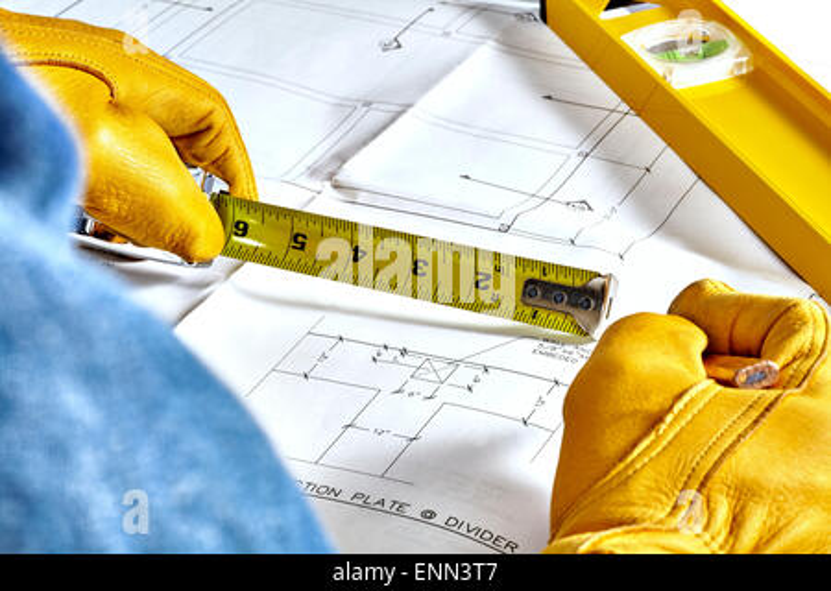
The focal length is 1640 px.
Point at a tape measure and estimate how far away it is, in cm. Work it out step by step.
Position in the image: (396, 263)
Opposite edges: (82, 211), (610, 303)
Size in the image = sqrt((610 - 82)^2 + (303 - 211)^2) = 536 px
Real size ≈ 21.5 cm
Distance from the camera = focal length * real size / size in the image = 1640 * 21.5 / 536 = 65.8 cm
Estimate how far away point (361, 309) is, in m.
0.66
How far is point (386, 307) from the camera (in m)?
0.66
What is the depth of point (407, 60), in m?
0.81
